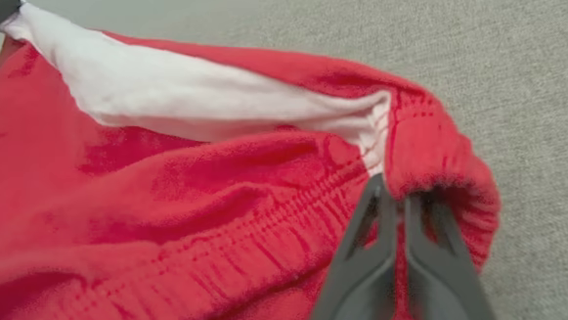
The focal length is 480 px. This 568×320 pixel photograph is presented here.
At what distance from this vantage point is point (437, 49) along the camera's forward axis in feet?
0.626

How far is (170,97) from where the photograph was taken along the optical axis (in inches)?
6.35

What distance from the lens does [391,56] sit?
0.663 ft

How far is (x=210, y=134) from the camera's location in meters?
0.157

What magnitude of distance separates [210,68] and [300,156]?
4.0 cm

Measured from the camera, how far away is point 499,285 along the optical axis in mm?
117

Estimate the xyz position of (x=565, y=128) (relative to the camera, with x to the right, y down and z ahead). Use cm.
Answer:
(8.7, -1.0, 13.7)

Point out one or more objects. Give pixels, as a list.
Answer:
- garment (149,207)

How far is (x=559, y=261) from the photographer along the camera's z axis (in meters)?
0.113

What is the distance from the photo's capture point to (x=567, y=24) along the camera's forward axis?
0.167 meters

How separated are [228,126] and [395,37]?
0.329ft

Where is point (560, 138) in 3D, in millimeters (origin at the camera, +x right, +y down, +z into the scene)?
(85, -6, 136)

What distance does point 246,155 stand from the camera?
0.461 ft
